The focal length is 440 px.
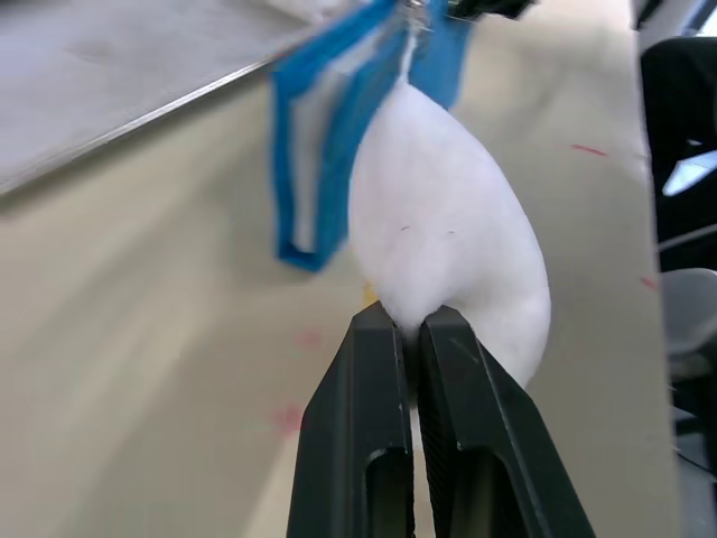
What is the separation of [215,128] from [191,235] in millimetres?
66

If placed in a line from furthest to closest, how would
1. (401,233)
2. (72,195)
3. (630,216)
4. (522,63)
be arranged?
(522,63) > (630,216) > (72,195) > (401,233)

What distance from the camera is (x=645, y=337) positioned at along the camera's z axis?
0.17m

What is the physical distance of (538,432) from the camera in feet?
0.20

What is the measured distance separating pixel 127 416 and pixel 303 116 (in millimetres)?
100

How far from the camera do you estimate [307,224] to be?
0.15 meters

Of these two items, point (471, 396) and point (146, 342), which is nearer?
point (471, 396)

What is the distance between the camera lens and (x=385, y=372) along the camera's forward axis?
66 mm

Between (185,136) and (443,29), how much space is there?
0.13 metres

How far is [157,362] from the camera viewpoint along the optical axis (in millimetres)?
136

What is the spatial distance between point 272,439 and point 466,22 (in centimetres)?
22.0

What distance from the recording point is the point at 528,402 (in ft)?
0.21

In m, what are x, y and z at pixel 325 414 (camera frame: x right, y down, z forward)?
(-0.005, 0.021, 0.063)

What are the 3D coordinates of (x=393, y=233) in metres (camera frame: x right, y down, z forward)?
(0.007, -0.006, 0.085)

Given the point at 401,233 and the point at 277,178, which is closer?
the point at 401,233

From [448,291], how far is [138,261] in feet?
0.40

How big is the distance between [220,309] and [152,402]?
0.04m

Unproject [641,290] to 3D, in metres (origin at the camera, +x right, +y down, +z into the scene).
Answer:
(0.119, 0.010, 0.185)

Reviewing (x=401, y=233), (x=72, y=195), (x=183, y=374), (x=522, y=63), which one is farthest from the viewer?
(x=522, y=63)

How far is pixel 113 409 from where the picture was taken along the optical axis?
0.414 ft

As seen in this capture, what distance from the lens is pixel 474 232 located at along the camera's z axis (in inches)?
3.50

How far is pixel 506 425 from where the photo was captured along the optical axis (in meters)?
0.06

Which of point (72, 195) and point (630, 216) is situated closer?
point (72, 195)
